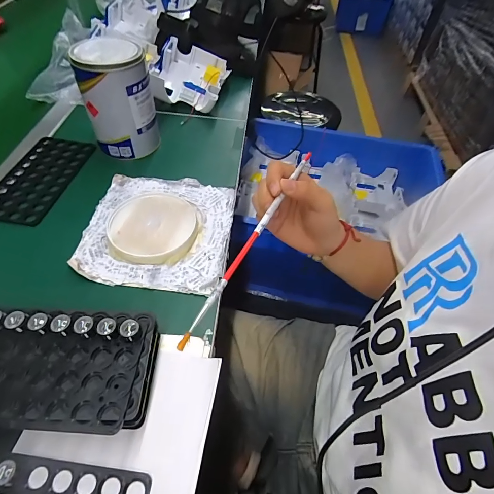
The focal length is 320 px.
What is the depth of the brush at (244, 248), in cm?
29.0
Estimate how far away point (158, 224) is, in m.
0.441
